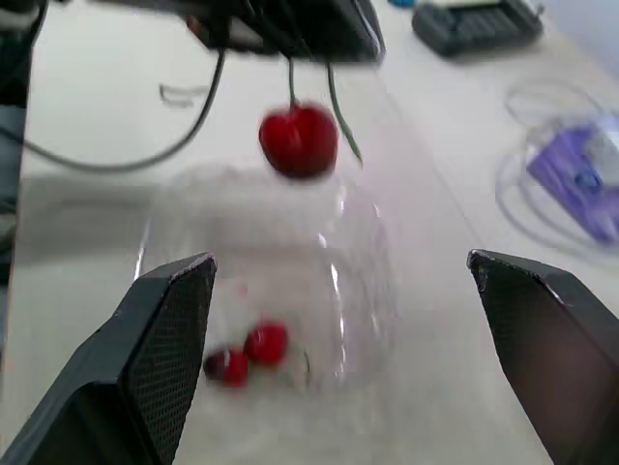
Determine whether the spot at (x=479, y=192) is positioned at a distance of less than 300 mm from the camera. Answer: no
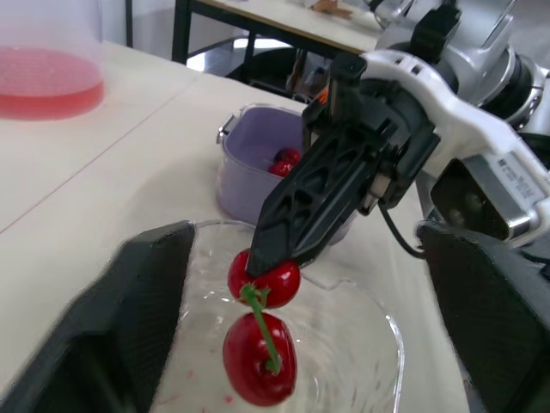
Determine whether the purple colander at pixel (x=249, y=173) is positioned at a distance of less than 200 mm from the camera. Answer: no
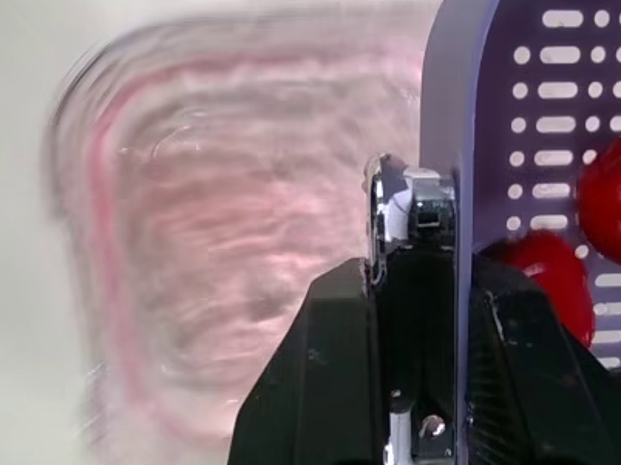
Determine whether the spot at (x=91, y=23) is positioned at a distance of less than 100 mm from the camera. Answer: no
